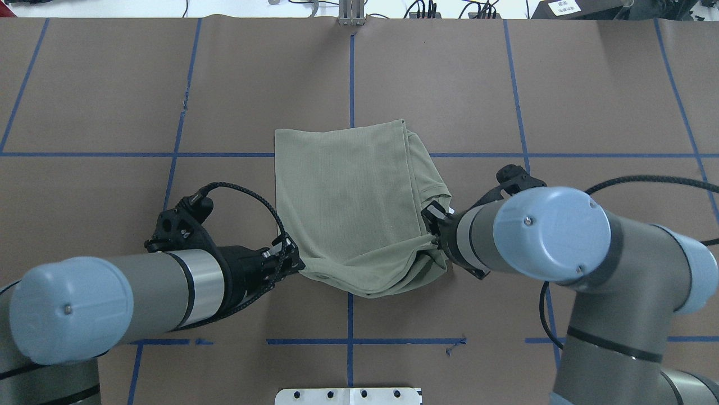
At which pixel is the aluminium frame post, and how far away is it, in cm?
(351, 12), 99.2 cm
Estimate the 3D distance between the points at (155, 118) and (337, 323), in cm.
64.1
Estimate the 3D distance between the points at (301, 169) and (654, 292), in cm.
68.1
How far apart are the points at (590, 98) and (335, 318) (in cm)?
80.2
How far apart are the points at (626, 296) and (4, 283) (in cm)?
104.5
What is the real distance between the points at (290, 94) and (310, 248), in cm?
39.2
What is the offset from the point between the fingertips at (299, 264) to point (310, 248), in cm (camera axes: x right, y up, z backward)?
-1.2, -0.1, -21.9
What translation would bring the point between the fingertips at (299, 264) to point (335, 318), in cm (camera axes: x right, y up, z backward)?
4.2, -13.5, -18.6
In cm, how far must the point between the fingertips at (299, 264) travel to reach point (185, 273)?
23.7
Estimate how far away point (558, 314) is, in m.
0.78
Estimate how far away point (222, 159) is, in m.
0.89
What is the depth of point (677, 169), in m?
0.90
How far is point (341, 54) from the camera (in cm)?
99.5
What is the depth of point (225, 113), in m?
0.94
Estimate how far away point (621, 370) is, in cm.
32.1
